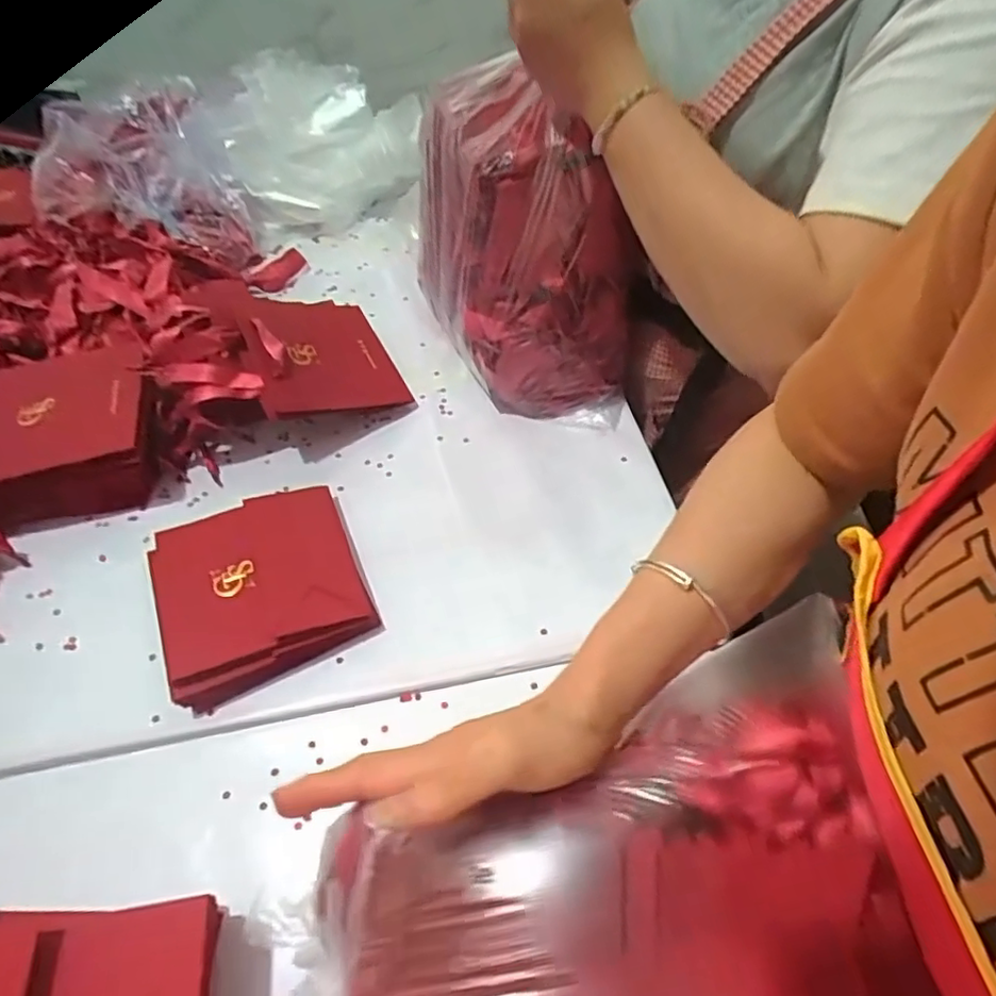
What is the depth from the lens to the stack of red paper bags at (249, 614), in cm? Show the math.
Edges: (159, 633), (358, 559)
Actual span parallel to the image plane ≈ 16.3 cm
Span in pixels = √((358 - 159)² + (633 - 559)²) = 212 px
Focal length ≈ 650 px
Depth = focal length × actual span / span in pixels = 650 × 16.3 / 212 = 50.0 cm
